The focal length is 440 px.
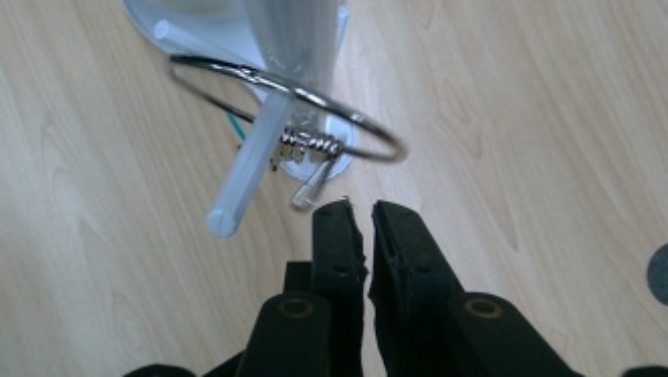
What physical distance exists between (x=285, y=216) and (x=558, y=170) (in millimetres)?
198

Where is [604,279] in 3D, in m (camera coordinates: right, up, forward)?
(0.195, -0.066, 0.316)

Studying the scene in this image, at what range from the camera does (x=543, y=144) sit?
0.318 metres

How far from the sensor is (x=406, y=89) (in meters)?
0.317

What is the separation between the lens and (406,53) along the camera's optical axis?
0.318m

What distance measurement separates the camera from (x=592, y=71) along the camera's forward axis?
0.321 m

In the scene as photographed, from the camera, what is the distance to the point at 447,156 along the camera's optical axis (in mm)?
316

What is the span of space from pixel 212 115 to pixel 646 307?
0.341 m

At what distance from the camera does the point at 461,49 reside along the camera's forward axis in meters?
0.319

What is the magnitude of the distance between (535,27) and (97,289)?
0.365m

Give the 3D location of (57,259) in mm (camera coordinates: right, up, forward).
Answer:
(-197, -50, 305)

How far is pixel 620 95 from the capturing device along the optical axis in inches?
12.65

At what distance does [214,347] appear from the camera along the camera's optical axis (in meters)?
0.305

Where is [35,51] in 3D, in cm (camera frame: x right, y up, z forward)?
(-21.3, 9.8, 31.0)

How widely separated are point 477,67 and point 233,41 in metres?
0.173

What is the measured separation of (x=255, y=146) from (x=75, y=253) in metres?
0.264

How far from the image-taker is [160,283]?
30.6 centimetres

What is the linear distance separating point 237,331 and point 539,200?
236 millimetres
